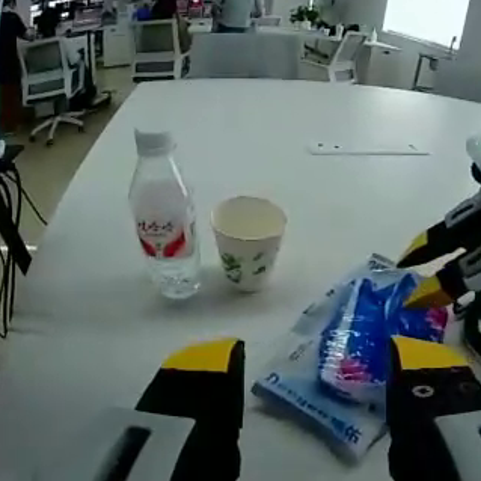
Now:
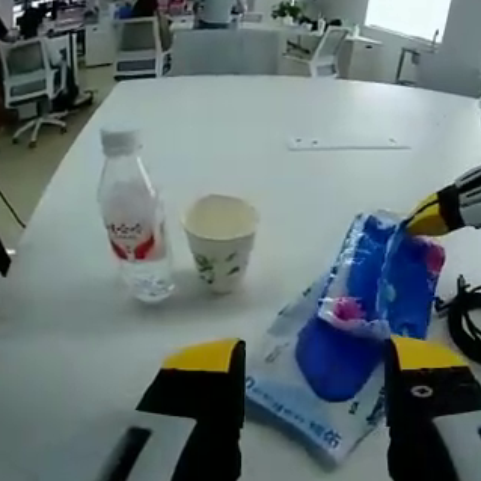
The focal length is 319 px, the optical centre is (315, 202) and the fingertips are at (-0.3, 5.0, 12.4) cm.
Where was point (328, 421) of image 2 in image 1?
[349, 417]
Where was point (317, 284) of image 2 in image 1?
[340, 286]
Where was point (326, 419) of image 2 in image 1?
[347, 415]
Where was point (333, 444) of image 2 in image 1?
[354, 439]
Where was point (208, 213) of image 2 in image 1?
[237, 213]
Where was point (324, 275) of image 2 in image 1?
[347, 277]
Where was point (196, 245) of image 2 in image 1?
[224, 244]
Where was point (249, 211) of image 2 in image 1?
[277, 213]
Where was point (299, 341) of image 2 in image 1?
[322, 340]
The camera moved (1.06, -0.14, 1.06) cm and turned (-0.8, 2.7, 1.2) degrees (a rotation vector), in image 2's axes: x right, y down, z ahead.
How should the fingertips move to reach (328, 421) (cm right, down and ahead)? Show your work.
Same point in image 1: (349, 417)
Lens distortion: too large to triangulate
Depth by eye ≈ 20.3 cm
Right of the camera ≈ 1.0 cm
Down from the camera ≈ 16.8 cm
From the fingertips = (right, down, depth) - fingertips = (1.0, 16.8, 20.3) - (-0.3, 5.0, 12.4) = (1.3, 11.8, 7.9) cm
Would closing now pinch that exact spot? no
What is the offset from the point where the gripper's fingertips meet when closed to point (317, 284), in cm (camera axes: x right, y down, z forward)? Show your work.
Same point in image 1: (340, 286)
Lens distortion: small
Without the rotation = (340, 286) rotated by (0.8, -2.7, -1.2) degrees = (327, 281)
Parallax in x = 327 - 317 = 10 px
Pixels from centre = 327 - 315 = 12 px
Depth = (focal length · move right - pixels from centre · move ahead) / parallax = (319 · 1.06 - 12 · 1.06) / 10 = (338.14 - 12.72) / 10 = 325.42 / 10 = 32.5 cm
Right of the camera = (x - centre x) · depth / focal length = (317 - 315) · 32.5 / 319 = 0.2 cm
Down from the camera = (y - centre y) · depth / focal length = (284 - 202) · 32.5 / 319 = 8.4 cm
From the fingertips = (right, down, depth) - fingertips = (0.2, 8.4, 32.5) - (-0.3, 5.0, 12.4) = (0.5, 3.4, 20.1) cm
Would closing now pinch that exact spot? no
